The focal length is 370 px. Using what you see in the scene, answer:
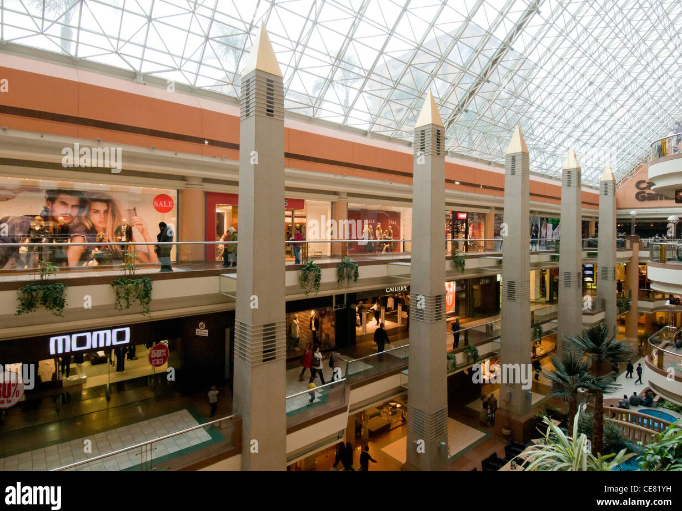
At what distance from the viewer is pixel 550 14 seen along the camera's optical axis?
24.1 metres

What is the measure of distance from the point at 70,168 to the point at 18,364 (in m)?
6.61

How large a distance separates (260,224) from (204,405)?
697 centimetres

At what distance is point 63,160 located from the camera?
12.2 m

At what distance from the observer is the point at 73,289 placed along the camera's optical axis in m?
8.84

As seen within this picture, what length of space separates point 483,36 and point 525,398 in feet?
71.7

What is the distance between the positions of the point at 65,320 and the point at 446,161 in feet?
83.7

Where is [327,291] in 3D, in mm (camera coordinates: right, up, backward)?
(-491, -1339, -13860)

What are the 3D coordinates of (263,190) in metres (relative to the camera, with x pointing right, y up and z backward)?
(-1.98, 1.66, -9.37)

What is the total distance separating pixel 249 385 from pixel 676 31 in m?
43.4

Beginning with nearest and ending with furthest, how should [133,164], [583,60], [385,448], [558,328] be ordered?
[133,164] < [385,448] < [558,328] < [583,60]

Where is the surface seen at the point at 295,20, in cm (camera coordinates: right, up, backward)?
(-230, 1181, -1849)

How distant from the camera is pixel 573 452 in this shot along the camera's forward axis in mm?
7015

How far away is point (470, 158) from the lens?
32705 millimetres

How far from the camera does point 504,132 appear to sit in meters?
32.6

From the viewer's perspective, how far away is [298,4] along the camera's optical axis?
18067mm

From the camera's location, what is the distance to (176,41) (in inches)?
645

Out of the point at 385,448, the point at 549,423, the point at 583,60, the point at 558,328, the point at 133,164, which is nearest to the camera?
the point at 549,423

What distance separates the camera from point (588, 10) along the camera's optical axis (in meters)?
26.0

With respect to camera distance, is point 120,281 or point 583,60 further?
point 583,60

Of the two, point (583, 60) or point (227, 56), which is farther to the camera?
point (583, 60)

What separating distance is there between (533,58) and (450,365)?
24.1 meters
